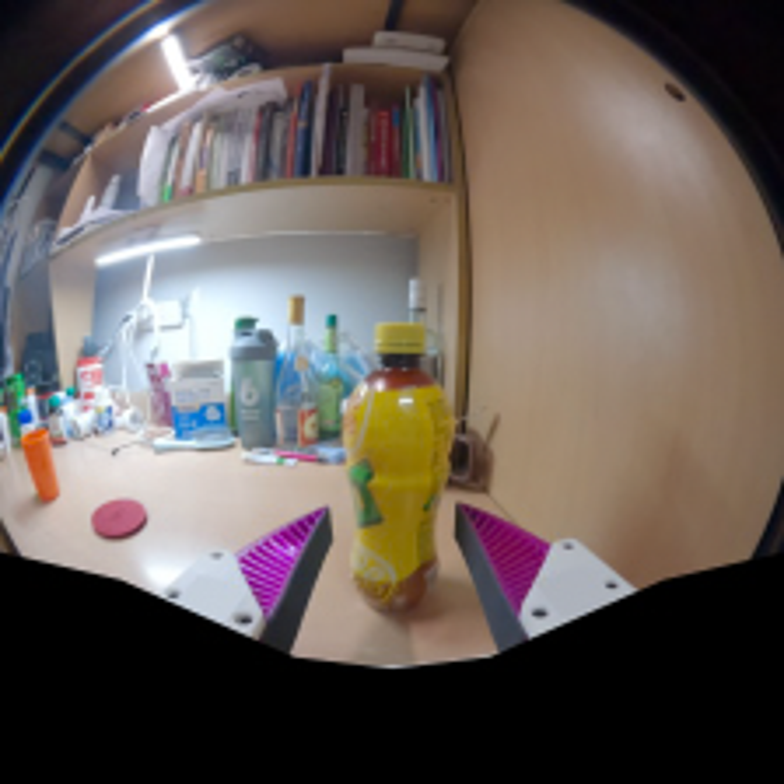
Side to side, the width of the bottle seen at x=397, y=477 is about 6 cm.
